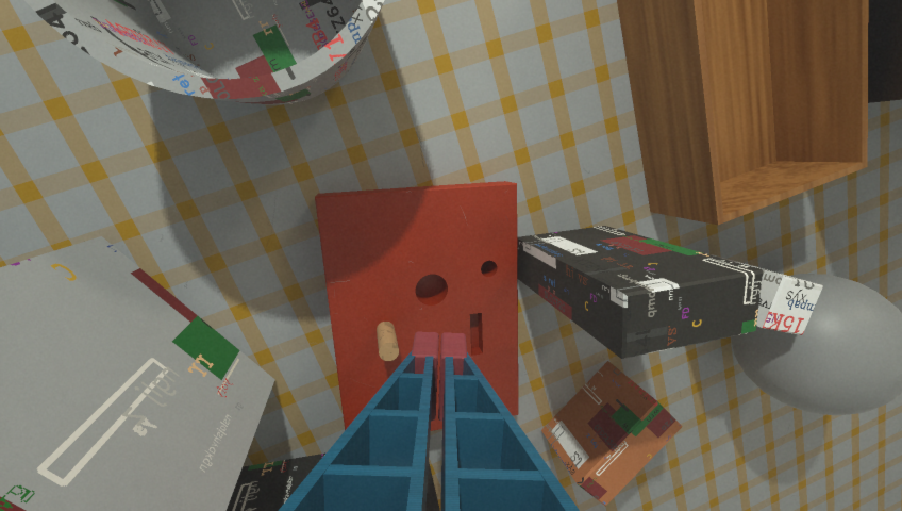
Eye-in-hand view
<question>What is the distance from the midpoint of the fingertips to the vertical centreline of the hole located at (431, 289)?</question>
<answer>0.010 m</answer>
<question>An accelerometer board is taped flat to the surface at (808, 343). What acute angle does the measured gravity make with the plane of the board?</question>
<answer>27 deg</answer>
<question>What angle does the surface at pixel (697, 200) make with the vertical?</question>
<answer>0 deg</answer>
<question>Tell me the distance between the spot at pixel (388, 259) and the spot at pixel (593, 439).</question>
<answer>0.127 m</answer>
